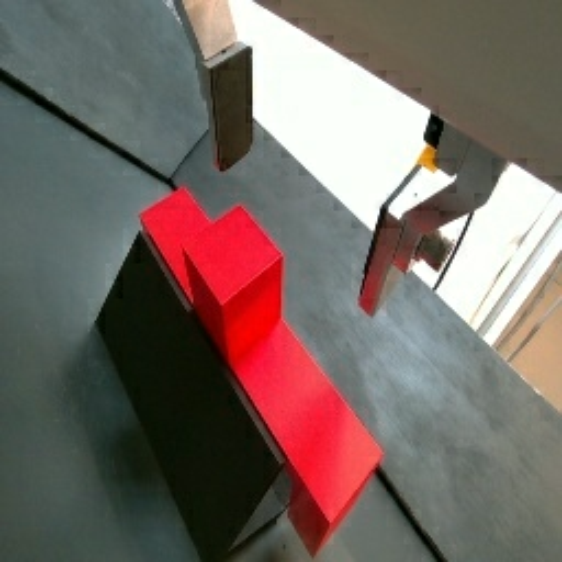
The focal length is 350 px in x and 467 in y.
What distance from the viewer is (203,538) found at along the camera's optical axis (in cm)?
14.1

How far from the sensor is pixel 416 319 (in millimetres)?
419

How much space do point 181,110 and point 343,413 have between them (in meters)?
0.50

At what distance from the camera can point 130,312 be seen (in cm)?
18.0

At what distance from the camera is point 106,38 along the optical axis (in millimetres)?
425

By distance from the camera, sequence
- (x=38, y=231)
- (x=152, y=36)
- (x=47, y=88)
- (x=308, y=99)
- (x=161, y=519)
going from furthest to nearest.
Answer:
(x=308, y=99), (x=152, y=36), (x=47, y=88), (x=38, y=231), (x=161, y=519)

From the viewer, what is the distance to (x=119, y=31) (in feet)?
1.45

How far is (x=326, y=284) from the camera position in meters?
0.44

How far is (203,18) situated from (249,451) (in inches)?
4.92

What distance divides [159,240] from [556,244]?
50.1 centimetres

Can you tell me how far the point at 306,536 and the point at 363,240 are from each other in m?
0.37

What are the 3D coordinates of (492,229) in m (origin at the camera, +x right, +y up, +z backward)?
(0.372, 0.069, -0.580)

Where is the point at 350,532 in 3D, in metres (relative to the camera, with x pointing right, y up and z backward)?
(0.051, -0.126, -0.229)

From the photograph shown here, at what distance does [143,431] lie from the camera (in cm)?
16.4

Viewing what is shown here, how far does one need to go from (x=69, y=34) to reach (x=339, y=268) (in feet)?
1.25

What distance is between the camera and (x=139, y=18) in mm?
467

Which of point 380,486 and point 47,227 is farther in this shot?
point 380,486

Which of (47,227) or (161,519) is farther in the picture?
(47,227)

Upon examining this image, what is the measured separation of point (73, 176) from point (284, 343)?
25.4cm

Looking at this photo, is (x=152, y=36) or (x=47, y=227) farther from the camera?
(x=152, y=36)

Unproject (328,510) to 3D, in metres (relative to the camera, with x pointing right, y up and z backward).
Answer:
(0.020, -0.062, -0.124)

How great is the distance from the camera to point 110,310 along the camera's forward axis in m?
0.19

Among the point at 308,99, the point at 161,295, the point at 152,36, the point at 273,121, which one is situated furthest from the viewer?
the point at 273,121
